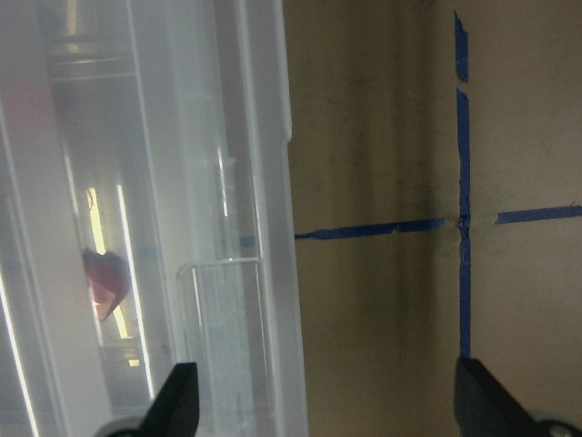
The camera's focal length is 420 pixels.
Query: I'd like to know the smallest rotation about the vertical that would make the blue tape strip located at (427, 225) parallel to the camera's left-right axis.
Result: Approximately 6 deg
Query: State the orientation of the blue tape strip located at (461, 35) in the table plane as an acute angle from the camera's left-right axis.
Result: Approximately 85 deg
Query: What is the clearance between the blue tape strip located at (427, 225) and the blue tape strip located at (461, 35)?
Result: Approximately 11.8 centimeters
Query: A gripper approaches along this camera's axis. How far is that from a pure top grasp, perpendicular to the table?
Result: Approximately 13 deg
